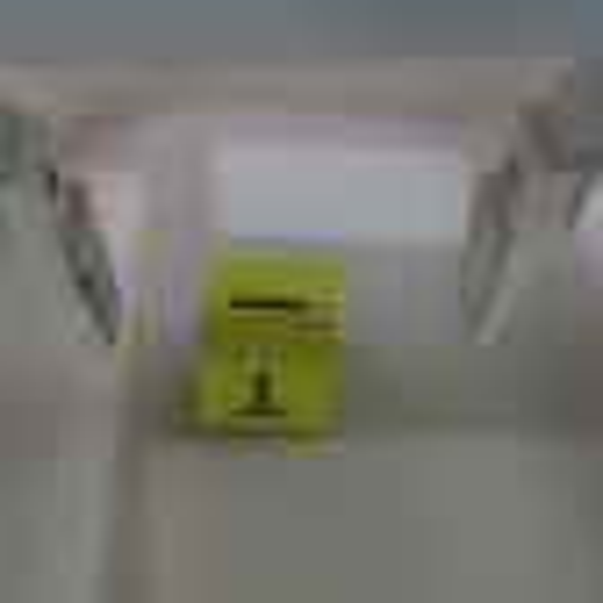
Q: Check whether pixel (17,96) lies at a greater depth than pixel (168,333).
A: yes
Q: Does the camera see pixel (534,312) from a shorter distance than pixel (376,82)?
A: yes
Q: Find out if pixel (412,434) is farther than 4 in from the camera
A: yes
Q: Not the pixel distance, the real one: how far is pixel (412,434) from pixel (168,333)?
A: 2.9 in
Q: Tell me the distance from the viewpoint to pixel (549,412).
A: 8.2 in
Q: What's the z-distance of pixel (340,384) from the camera?
A: 8.2 in
